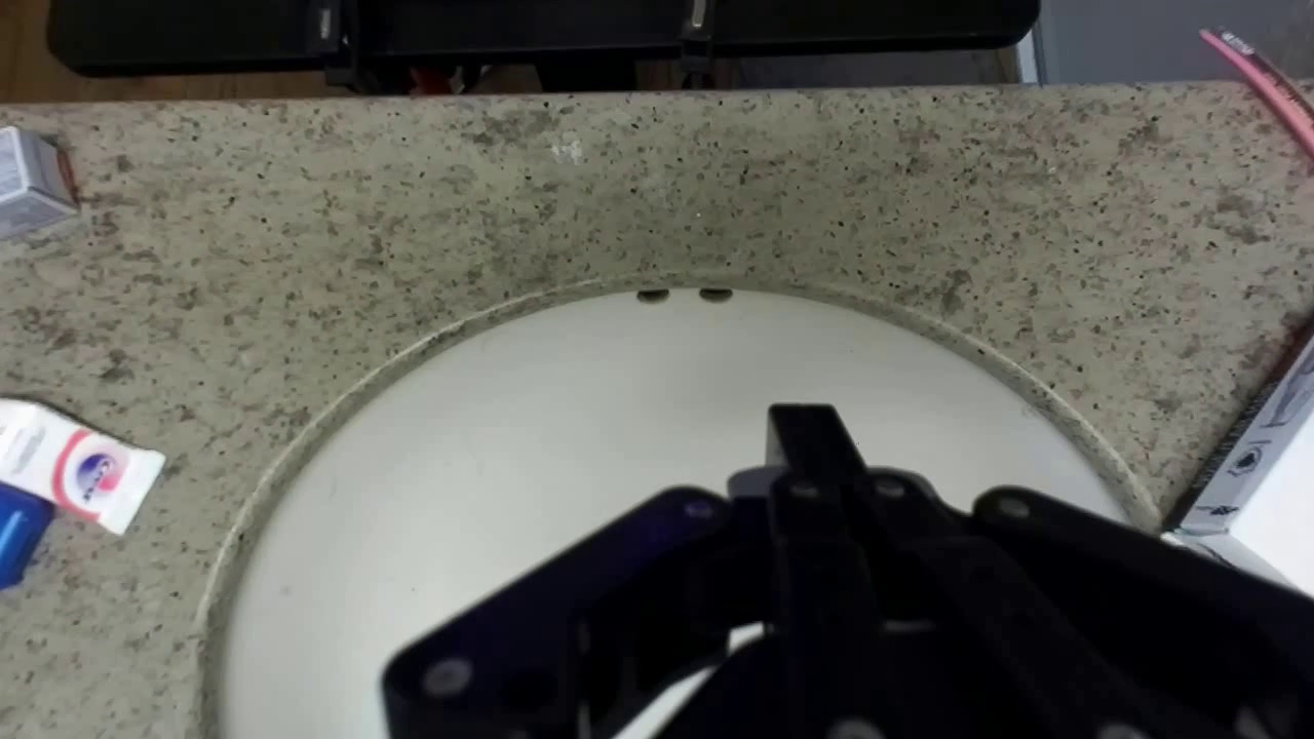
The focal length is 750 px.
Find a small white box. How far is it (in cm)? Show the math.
Location: (38, 203)
Edges: (39, 137), (39, 227)
Size in pixels = 227 - 137 = 90 px
True size ~ 4.0 cm
Distance = focal length * true size / size in pixels = 750 * 4.0 / 90 = 33.3 cm
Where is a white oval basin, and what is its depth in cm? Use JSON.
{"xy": [595, 403], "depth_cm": 34.4}
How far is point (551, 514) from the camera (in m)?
0.34
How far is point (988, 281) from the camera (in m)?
0.35
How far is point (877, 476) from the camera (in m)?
0.13
